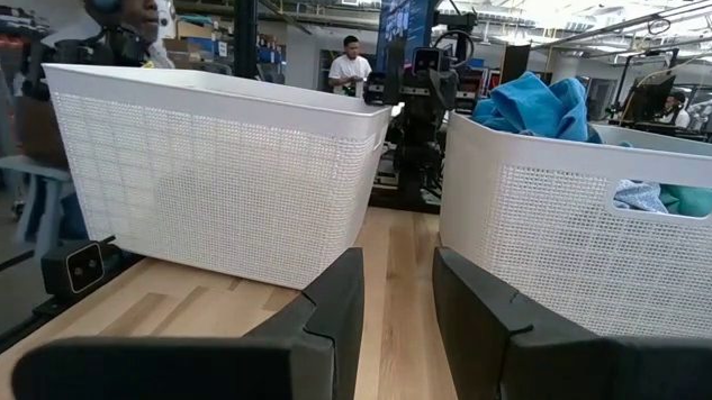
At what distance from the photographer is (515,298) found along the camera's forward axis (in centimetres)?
7.2

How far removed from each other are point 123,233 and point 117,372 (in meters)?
0.492

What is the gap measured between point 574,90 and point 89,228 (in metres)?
0.622

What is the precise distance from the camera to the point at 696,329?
354mm

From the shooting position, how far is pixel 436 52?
2.002 ft

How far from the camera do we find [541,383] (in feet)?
0.165

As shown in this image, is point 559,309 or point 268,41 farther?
point 268,41

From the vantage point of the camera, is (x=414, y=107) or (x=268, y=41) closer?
(x=414, y=107)

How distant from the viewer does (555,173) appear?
31.2cm

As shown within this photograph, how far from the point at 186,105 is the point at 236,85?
0.304 metres

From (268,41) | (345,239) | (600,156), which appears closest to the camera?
(600,156)

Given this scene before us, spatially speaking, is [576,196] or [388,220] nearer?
[576,196]

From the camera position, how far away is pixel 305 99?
0.649m

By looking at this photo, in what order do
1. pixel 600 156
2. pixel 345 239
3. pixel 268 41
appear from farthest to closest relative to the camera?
pixel 268 41 → pixel 345 239 → pixel 600 156

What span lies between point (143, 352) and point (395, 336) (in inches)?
13.99

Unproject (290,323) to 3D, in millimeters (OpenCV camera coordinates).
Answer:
(-11, 21, 63)

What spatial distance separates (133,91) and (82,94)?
0.060 m

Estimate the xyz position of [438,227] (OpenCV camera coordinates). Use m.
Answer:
(0.152, 0.051, 0.672)

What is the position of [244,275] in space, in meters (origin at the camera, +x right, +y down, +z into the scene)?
(-0.135, 0.092, 0.442)

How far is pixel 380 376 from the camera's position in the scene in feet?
1.021

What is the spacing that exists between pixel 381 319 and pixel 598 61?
680.7cm

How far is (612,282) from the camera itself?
34.4 centimetres

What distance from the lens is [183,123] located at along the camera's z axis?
378 mm
